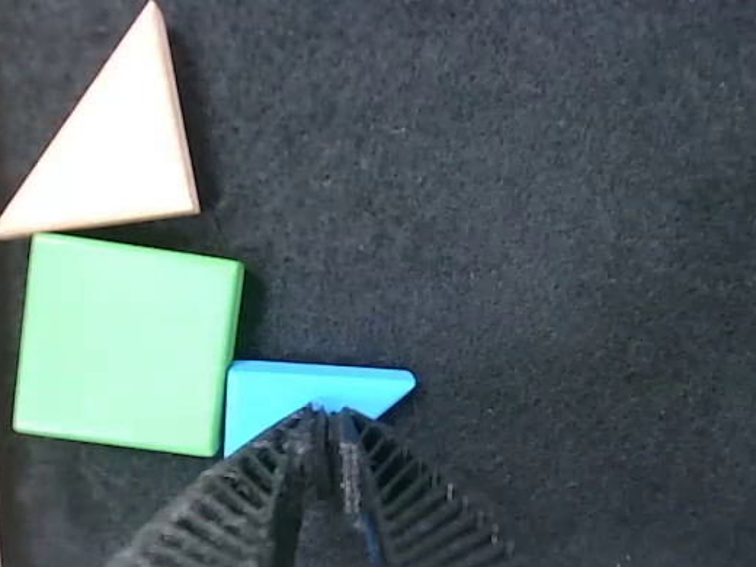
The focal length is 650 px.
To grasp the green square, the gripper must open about 0.037 m.
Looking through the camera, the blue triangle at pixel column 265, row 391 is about 0.122 m away.
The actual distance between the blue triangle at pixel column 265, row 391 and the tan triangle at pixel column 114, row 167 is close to 0.048 m.
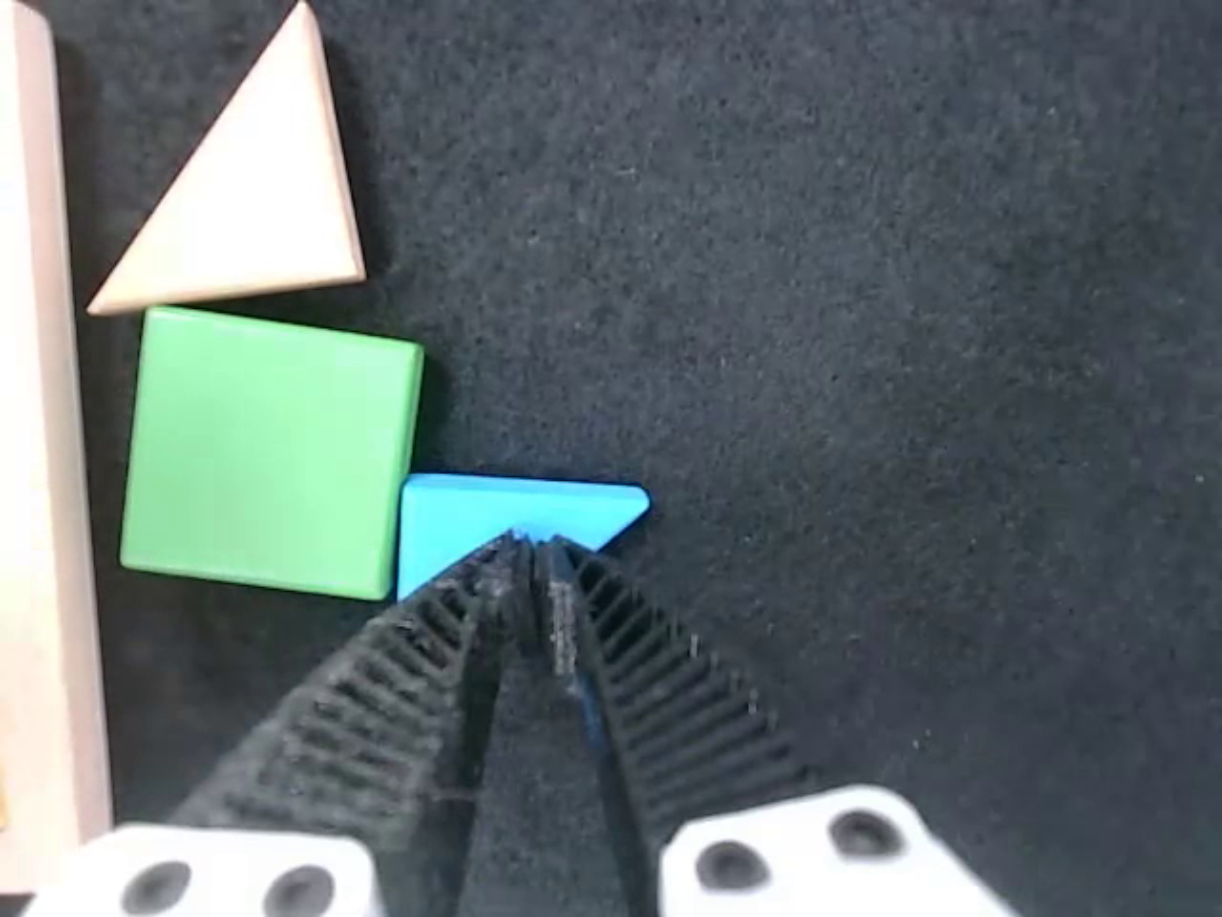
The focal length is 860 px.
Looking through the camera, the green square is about 0.118 m away.
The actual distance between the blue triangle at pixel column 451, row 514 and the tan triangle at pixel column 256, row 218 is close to 0.048 m.
